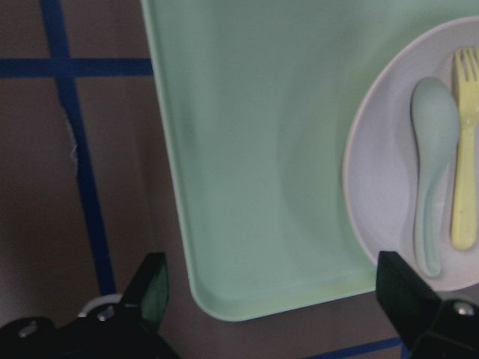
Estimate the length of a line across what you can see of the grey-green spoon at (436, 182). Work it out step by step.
True size ≈ 14.9 cm
Edge pixels: (434, 78), (438, 274)
Apparent size = √((438 - 434)² + (274 - 78)²) = 196 px
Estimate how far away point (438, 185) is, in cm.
26.0
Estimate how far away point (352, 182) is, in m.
0.244
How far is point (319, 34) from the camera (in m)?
0.218
